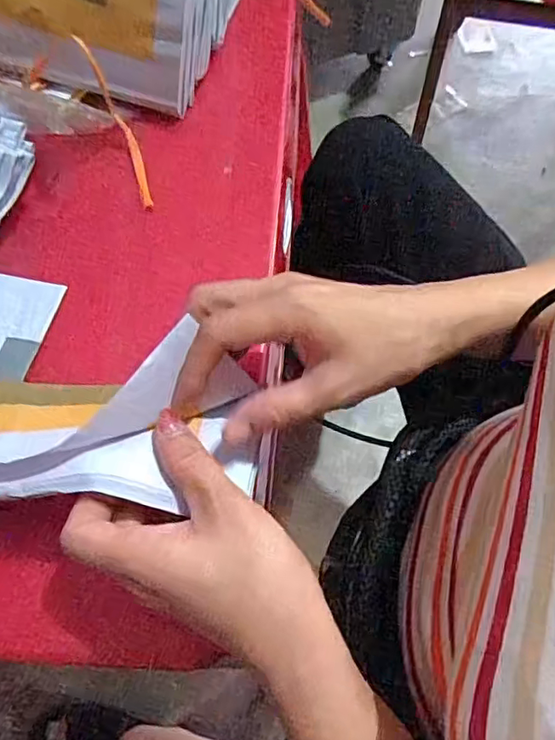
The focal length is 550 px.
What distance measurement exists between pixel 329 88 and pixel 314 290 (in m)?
1.071

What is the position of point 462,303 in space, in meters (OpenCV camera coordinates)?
(0.096, -0.035, 0.288)

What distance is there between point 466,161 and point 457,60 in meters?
0.279

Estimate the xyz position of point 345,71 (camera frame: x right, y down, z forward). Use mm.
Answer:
(142, -626, 1148)

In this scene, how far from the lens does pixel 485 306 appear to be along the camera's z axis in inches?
11.35

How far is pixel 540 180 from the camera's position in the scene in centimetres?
102.6

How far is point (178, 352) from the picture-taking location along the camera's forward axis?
0.275 metres

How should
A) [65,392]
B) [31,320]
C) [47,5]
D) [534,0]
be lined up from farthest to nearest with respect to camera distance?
[534,0] > [47,5] > [31,320] > [65,392]

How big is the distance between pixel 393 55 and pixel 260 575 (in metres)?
1.193

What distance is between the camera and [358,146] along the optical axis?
474 millimetres

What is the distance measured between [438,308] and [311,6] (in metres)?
0.393

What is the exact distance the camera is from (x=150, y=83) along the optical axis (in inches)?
16.74

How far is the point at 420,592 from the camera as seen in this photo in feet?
0.995

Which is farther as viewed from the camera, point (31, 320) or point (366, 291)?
point (31, 320)

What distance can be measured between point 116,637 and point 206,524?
104 millimetres

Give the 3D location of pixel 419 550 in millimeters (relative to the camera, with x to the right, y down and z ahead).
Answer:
(82, 104, 323)

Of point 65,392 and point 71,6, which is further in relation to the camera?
point 71,6

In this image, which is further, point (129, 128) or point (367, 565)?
point (129, 128)

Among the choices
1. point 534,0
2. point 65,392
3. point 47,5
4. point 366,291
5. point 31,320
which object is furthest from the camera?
point 534,0

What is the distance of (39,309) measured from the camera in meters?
0.377

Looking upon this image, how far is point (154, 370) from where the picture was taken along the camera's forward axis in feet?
0.891

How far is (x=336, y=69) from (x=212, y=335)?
3.534 ft

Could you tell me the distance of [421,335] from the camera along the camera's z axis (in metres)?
0.275
